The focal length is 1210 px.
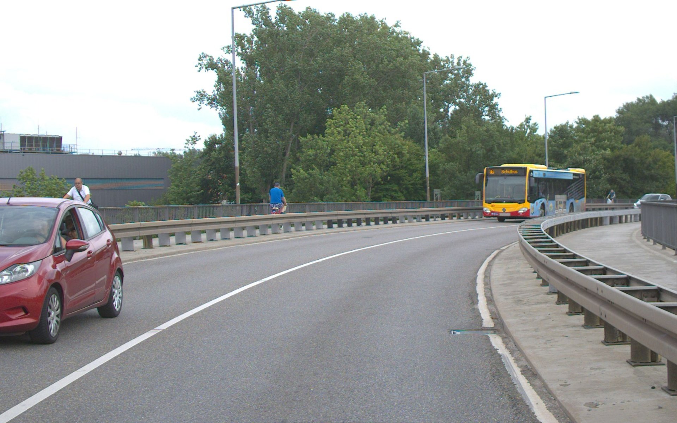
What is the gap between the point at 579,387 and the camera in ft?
29.6

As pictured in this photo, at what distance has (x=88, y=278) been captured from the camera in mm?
12731

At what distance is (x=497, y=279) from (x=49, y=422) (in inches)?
518

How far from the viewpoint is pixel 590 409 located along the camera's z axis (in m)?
8.06

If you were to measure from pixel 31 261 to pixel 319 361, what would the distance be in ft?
11.1

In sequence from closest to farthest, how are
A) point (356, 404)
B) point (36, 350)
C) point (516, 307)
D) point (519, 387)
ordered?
point (356, 404) → point (519, 387) → point (36, 350) → point (516, 307)

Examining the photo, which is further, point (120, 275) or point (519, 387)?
point (120, 275)

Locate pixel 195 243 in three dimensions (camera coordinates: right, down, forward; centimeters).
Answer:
(-370, 93, 3163)

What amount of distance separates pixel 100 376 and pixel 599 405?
3.96 m

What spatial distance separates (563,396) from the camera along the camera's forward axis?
28.7 feet

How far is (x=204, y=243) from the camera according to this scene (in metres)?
31.8

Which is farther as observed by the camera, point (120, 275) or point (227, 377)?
point (120, 275)

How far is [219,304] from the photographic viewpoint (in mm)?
15589

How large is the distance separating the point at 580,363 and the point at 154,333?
460 cm

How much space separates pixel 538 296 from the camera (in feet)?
53.4

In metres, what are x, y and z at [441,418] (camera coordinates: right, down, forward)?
(0.72, 1.44, 8.29)

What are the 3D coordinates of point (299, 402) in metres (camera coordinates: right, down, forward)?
(-0.27, 1.39, 8.66)

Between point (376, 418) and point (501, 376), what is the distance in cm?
220

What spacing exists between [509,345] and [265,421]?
436 cm

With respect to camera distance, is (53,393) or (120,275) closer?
(53,393)

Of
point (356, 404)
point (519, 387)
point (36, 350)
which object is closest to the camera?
point (356, 404)

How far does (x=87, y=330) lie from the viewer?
12568 mm

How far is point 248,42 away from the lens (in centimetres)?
4610
